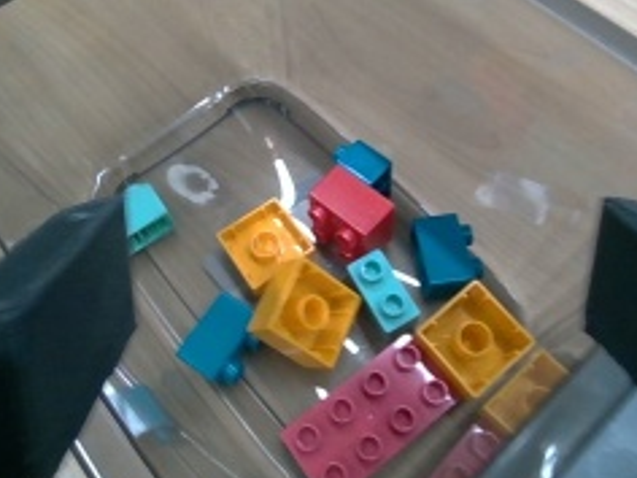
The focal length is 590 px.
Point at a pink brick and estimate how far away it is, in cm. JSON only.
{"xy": [349, 433], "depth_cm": 21.6}
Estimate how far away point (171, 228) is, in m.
0.28
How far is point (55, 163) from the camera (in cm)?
27.5
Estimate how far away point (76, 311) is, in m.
0.08
